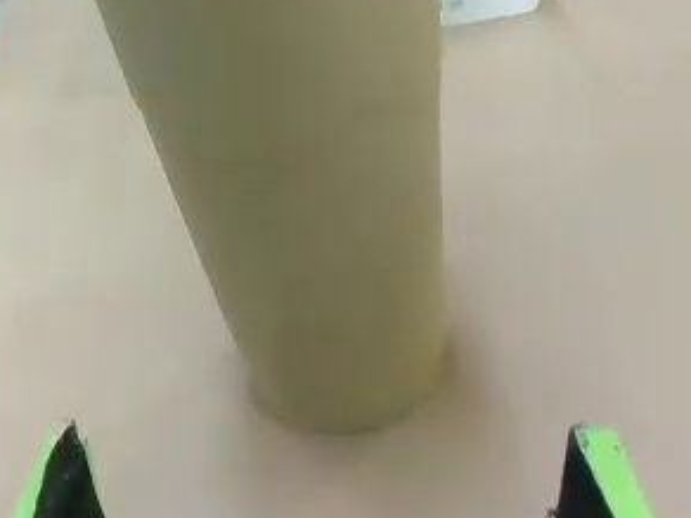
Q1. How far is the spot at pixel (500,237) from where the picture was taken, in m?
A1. Around 0.327 m.

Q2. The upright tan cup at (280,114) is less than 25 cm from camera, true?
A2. yes

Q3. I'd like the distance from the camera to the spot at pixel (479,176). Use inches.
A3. The camera is 14.1 in from the spot at pixel (479,176).

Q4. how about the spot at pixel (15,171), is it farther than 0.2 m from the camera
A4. yes

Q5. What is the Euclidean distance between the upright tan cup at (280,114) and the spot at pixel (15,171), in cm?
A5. 28.4 cm

